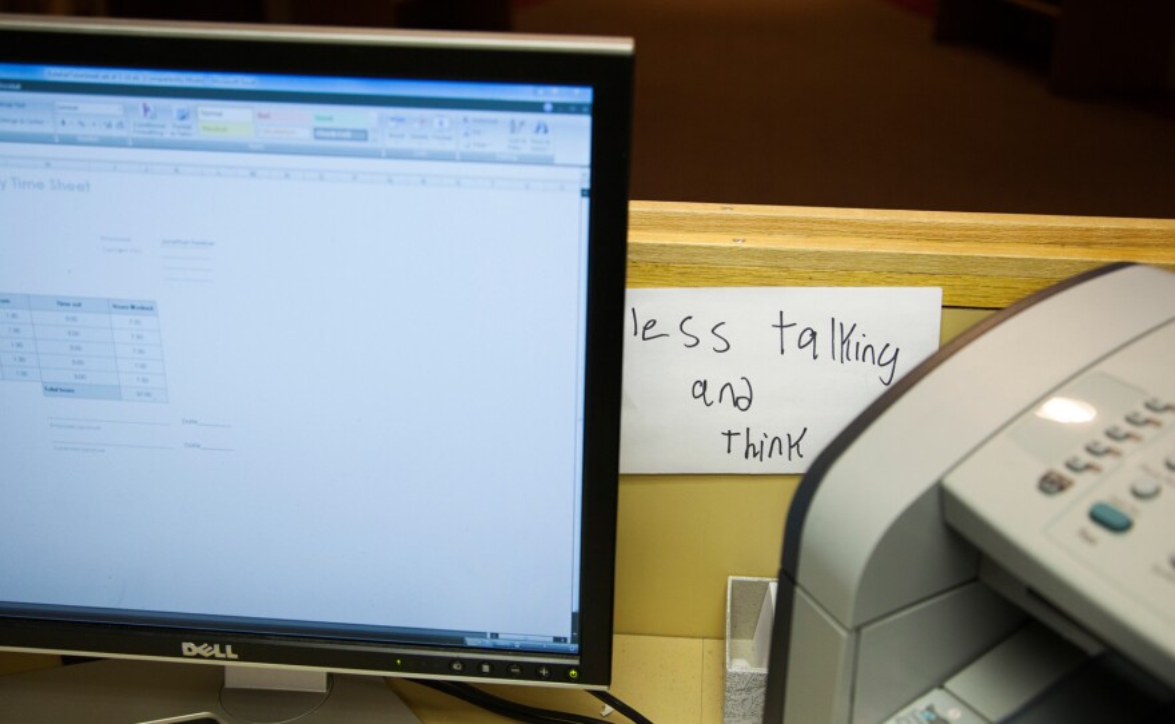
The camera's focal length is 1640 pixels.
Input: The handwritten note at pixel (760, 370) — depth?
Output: The camera sees the handwritten note at pixel (760, 370) at a depth of 102.7 cm.
